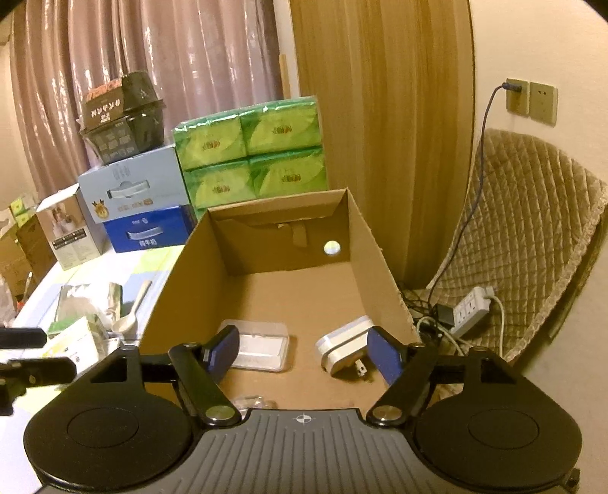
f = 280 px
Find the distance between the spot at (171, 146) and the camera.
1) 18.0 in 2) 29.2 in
1
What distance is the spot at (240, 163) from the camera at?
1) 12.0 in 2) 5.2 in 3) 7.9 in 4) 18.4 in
4
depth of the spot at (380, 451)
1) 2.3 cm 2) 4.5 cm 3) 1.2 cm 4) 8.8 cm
2
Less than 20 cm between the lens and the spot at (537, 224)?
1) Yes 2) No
2
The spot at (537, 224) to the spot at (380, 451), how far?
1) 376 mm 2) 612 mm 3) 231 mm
2
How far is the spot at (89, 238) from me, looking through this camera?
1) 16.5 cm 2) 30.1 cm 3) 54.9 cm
3
